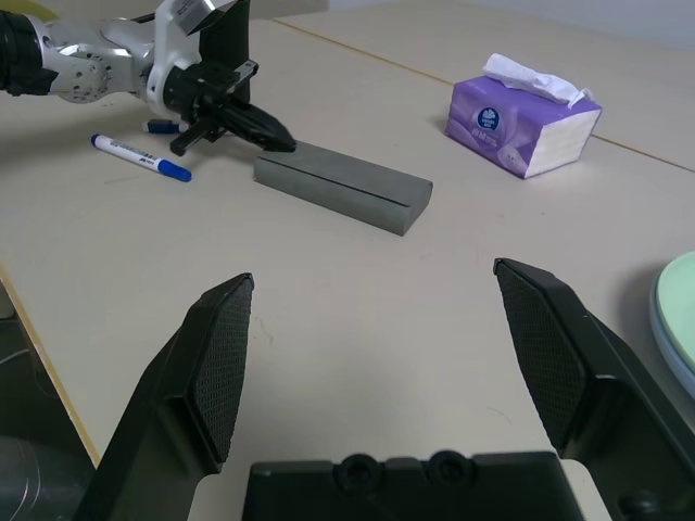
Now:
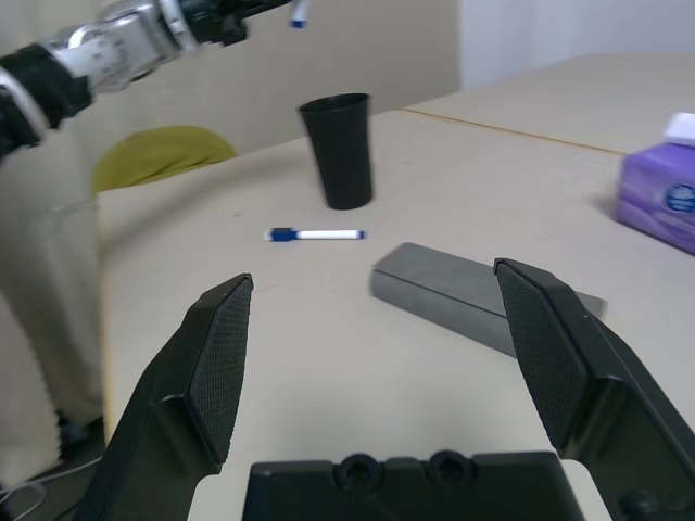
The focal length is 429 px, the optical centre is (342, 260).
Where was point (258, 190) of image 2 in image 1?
hidden
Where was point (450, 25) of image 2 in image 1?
out of view
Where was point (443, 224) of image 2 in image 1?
[314, 128]
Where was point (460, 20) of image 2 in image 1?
out of view
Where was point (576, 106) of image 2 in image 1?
[425, 41]
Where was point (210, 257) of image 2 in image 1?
[82, 144]
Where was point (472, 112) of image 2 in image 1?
[338, 33]
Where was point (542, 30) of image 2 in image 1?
out of view
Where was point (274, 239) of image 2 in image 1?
[151, 131]
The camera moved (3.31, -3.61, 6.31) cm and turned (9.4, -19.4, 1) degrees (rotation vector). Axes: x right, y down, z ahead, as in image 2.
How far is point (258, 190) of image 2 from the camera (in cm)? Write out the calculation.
In image 1: hidden, so can't triangulate
Depth by eye ≈ 61.1 cm
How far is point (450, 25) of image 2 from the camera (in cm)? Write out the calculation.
In image 1: out of view, so can't triangulate
Depth by eye ≈ 143.5 cm
